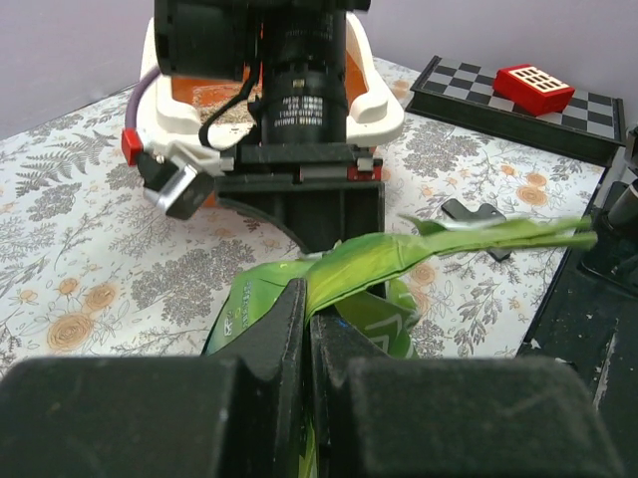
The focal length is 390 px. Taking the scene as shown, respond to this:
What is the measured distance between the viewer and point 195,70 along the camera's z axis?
242mm

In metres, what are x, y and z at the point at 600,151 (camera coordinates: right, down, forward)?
(0.422, -0.133, 0.562)

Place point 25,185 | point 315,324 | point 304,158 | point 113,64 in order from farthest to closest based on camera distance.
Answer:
point 113,64 → point 25,185 → point 304,158 → point 315,324

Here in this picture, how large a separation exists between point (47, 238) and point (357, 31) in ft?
1.427

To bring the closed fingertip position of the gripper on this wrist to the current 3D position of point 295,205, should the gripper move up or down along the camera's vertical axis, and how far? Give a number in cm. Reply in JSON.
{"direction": "up", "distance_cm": 4.0}

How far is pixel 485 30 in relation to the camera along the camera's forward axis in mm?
689

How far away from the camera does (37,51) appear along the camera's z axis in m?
0.574

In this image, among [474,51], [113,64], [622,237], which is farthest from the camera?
[474,51]

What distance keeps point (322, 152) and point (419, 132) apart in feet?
1.431

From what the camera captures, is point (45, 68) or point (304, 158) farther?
point (45, 68)

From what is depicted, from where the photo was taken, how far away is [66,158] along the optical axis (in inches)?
21.07

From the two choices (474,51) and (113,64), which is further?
(474,51)

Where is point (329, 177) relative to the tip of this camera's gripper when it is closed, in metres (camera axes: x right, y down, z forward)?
(0.012, -0.056, 0.078)

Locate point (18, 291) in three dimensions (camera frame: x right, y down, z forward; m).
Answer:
(-0.295, 0.049, 0.389)

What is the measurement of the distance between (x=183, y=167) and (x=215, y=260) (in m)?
0.184

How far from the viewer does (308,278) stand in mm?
137

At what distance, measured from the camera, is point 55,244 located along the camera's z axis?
1.415ft

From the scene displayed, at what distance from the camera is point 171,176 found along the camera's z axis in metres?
0.255

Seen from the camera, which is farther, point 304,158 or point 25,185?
point 25,185

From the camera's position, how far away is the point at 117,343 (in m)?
0.356

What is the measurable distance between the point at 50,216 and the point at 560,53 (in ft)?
2.634

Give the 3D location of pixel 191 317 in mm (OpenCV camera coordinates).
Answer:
(-115, 72, 376)

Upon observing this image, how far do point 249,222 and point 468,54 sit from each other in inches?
22.04

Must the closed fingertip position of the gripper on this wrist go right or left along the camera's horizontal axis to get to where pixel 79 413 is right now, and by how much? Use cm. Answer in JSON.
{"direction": "left", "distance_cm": 1.7}

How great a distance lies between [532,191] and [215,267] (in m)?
0.426

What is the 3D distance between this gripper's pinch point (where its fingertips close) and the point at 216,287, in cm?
27.1

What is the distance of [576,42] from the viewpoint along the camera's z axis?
2.049 feet
